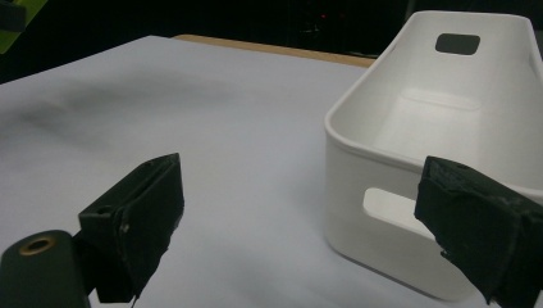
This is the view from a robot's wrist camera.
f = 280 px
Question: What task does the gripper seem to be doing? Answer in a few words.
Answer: Possibly reaching for or handling a white container

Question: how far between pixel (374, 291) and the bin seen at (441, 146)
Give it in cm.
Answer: 16.8cm

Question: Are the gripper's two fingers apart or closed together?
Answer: Apart

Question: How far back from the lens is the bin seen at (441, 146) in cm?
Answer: 26.5cm

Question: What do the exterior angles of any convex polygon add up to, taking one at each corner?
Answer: They always add up to 360 degrees.

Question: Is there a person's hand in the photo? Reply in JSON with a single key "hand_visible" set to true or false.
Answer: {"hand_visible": false}

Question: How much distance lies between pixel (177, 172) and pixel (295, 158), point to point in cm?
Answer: 18.6cm

